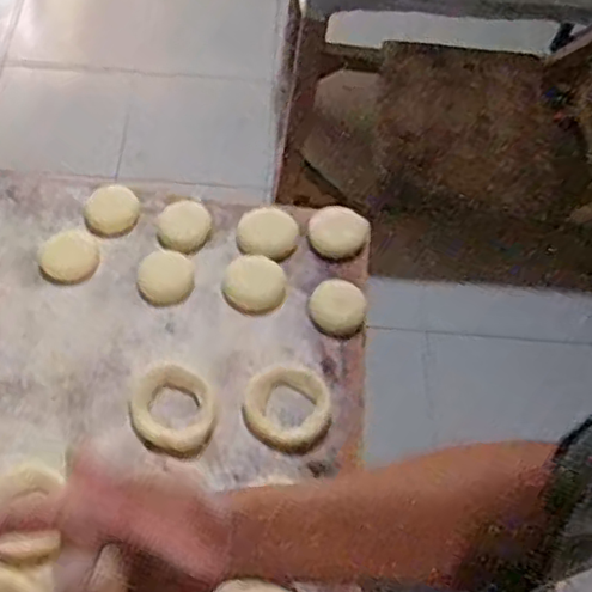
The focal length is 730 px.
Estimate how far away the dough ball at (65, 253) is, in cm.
62.5
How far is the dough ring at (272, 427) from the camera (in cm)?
56.2
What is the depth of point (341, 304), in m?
0.597
